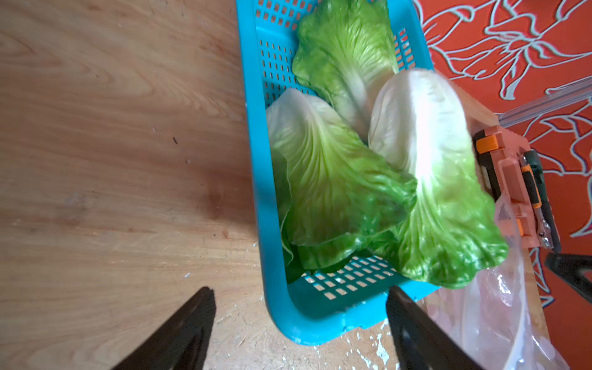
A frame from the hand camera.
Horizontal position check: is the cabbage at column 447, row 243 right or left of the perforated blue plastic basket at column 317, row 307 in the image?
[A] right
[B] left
[A] right
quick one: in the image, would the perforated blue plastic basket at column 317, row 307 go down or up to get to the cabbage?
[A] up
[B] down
[A] up
